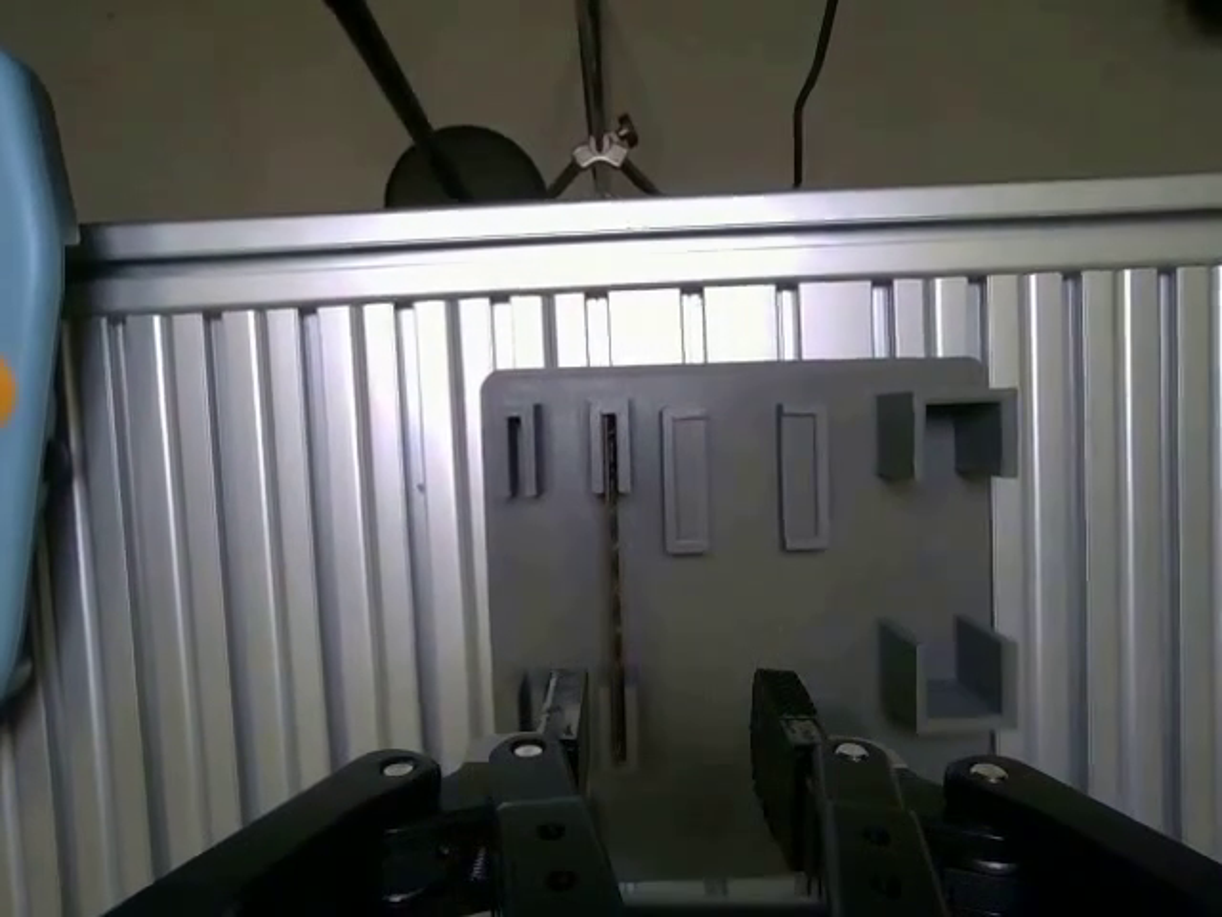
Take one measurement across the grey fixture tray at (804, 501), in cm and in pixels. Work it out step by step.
Real span: about 20.6 cm
Edge pixels: (491, 628), (989, 612)
Apparent span = sqrt((989 - 491)^2 + (628 - 612)^2) = 498 px
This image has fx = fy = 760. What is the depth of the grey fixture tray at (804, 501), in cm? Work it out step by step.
Depth = focal length * real span / apparent span = 760 * 20.6 / 498 = 31.4 cm
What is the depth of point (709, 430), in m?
0.303
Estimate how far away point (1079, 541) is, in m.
0.315
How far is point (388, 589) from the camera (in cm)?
31.5
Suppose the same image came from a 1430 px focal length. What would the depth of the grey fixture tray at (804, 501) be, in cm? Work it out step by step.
Depth = focal length * real span / apparent span = 1430 * 20.6 / 498 = 59.2 cm
